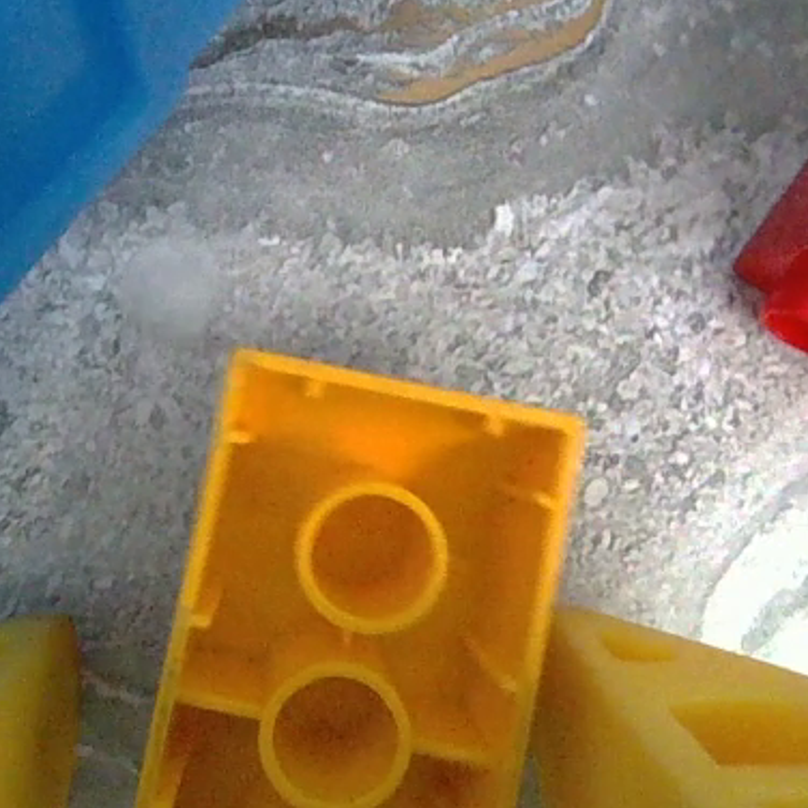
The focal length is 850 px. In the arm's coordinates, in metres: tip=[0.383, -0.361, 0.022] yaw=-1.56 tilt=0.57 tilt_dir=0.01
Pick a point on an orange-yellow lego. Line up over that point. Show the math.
Orange-yellow lego: pixel (344, 710)
Going straight down, the gripper lands at: (297, 658)
Offset right in the image ~ 0.005 m
Offset up in the image ~ -0.003 m
Image right, in the arm's axes = (cos(yaw), sin(yaw)) = (cos(-1.56), sin(-1.56)) = (0.011, -1.000)
Image up, in the arm's axes = (-sin(yaw), cos(yaw)) = (1.000, 0.011)
Move = offset right * image right + offset up * image up = 0.005 * (0.011, -1.000) + (-0.003) * (1.000, 0.011) = (-0.003, -0.005) m
New position = tip + move = (0.383, -0.361) + (-0.003, -0.005) = (0.380, -0.366) m
Distance to move = sqrt((-0.003)**2 + (-0.005)**2) = 0.006 m
Lined up before the move (within 0.02 m)? 0.006 < 0.02, so yes
